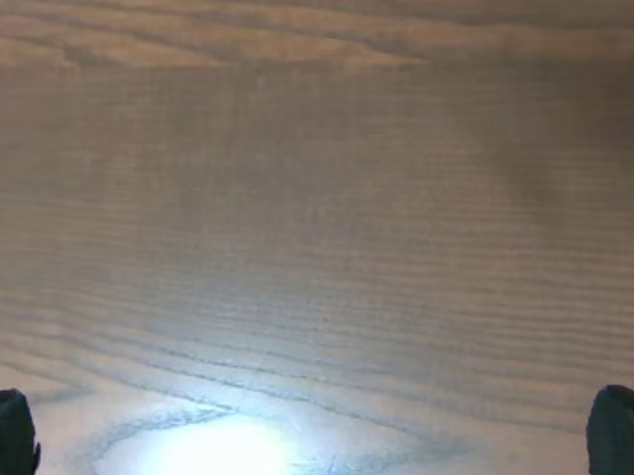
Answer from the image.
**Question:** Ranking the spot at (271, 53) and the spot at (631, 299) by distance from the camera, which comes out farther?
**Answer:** The spot at (271, 53)

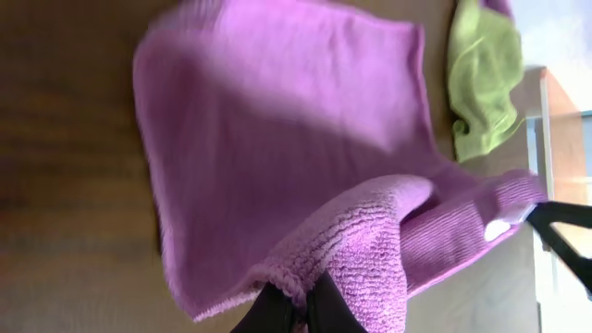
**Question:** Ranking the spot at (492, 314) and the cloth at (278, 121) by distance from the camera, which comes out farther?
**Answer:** The spot at (492, 314)

